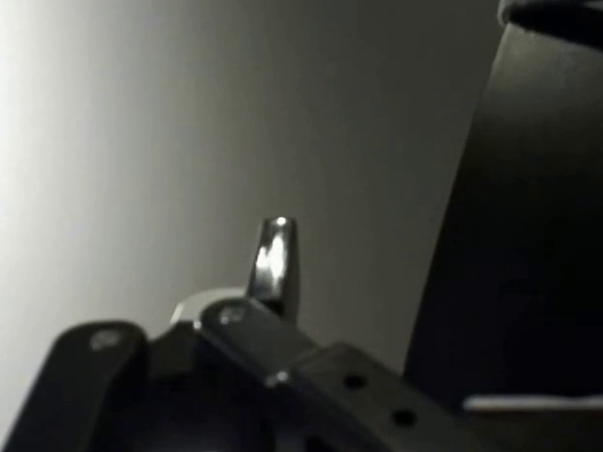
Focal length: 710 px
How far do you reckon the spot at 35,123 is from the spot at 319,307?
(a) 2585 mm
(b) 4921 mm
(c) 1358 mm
(c) 1358 mm
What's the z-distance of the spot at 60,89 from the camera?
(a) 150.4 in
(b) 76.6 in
(b) 76.6 in
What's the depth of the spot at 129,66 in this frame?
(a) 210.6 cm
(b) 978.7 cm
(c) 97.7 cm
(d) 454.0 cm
(a) 210.6 cm
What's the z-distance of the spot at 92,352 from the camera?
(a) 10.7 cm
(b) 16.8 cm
(a) 10.7 cm
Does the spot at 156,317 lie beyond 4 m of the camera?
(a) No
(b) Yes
(a) No
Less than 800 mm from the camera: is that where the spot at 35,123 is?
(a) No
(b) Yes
(a) No
